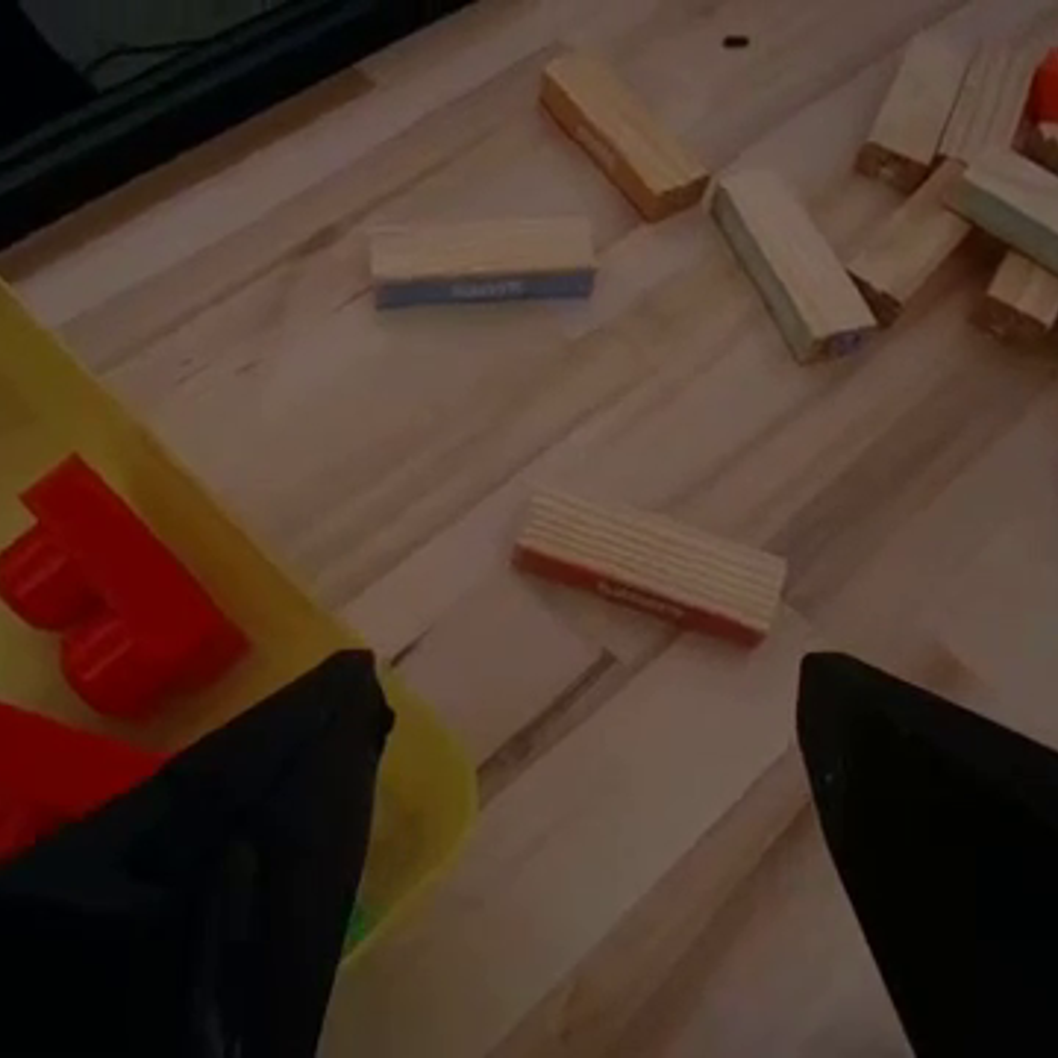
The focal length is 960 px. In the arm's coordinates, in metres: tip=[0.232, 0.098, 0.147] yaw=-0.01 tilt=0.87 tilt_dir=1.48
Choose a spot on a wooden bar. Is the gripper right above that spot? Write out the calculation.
Wooden bar: pixel (650, 559)
Spot straight below the gripper: (496, 908)
Gap right in the image ≈ 0.041 m
Gap up in the image ≈ 0.091 m
Image right, in the arm's axes = (cos(yaw), sin(yaw)) = (cos(-0.01), sin(-0.01)) = (1.000, -0.010)
Image up, in the arm's axes = (-sin(yaw), cos(yaw)) = (0.010, 1.000)
Move = gap right × image right + gap up × image up = 0.041 × (1.000, -0.010) + 0.091 × (0.010, 1.000) = (0.042, 0.091) m
Goal = tip + move = (0.232, 0.098) + (0.042, 0.091) = (0.274, 0.189) m
Length of the move = √(0.042² + 0.091²) = 0.100 m
Lined up (within 0.02 m)? 0.100 ≥ 0.02, so no
